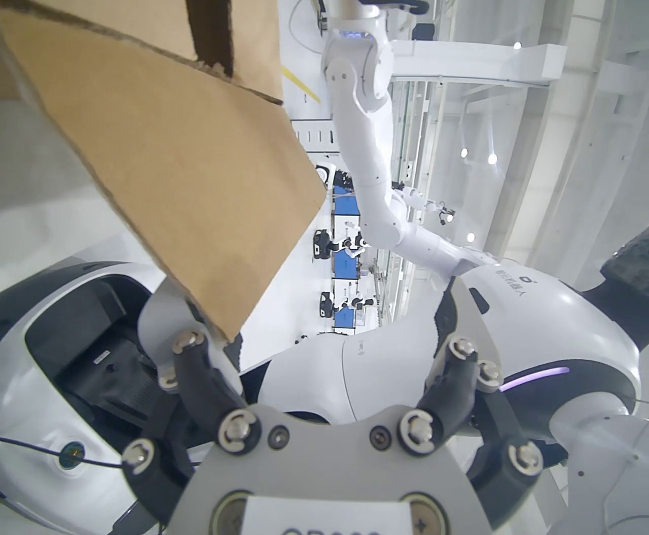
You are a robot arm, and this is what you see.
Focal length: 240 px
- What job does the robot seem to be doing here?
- Handling a cardboard box, perhaps opening or closing it
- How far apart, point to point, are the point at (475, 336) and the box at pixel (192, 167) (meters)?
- Roughly 0.14 m
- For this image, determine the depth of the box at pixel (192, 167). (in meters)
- Roughly 0.12 m
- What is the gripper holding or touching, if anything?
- A brown cardboard flap
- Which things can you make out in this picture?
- Cardboard, a gripper, white robot bodies and arms, blue-topped tables, ceiling lights
